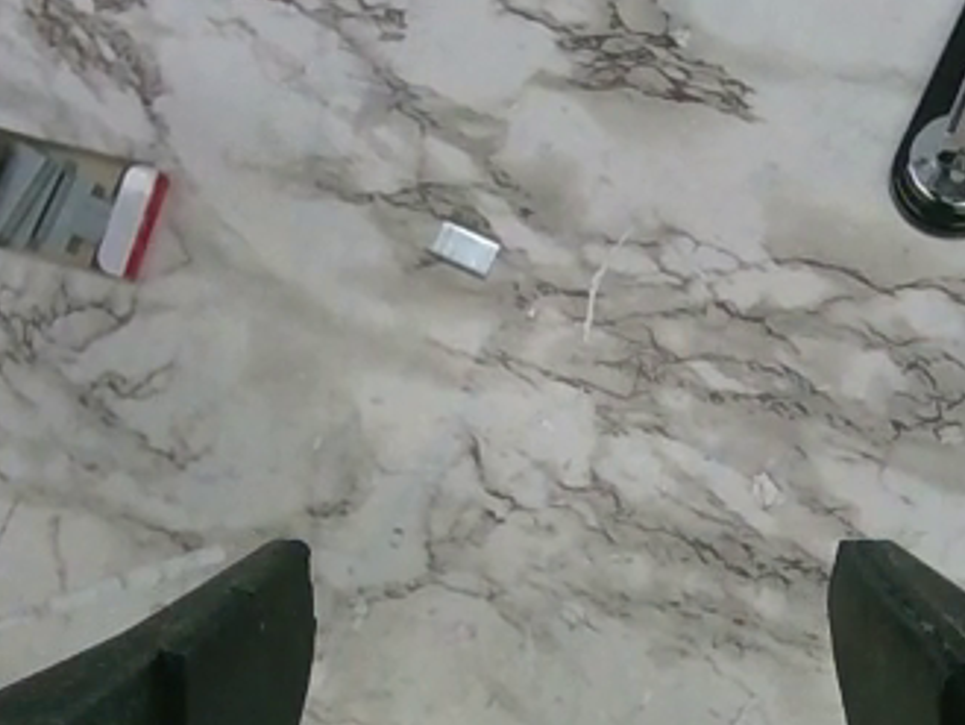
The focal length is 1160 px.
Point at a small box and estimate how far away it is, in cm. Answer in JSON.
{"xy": [68, 206], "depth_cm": 39.1}
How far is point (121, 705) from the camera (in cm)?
9.2
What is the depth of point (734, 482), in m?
0.345
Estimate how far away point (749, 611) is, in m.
0.339
